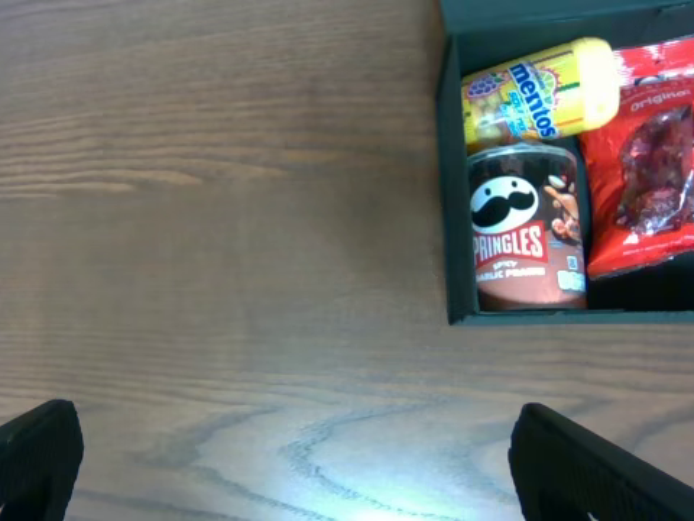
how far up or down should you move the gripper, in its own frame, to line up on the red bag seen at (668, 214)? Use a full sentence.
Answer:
The up/down offset of the red bag seen at (668, 214) from the tool axis, in the gripper frame, is 0.026 m down.
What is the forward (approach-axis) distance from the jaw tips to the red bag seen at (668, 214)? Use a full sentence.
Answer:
In the gripper's forward direction, the gap from the tips to the red bag measures 0.194 m.
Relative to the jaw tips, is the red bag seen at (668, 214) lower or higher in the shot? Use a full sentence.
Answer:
The red bag seen at (668, 214) is higher in the shot.
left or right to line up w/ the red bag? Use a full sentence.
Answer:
The red bag lies to the gripper's right.
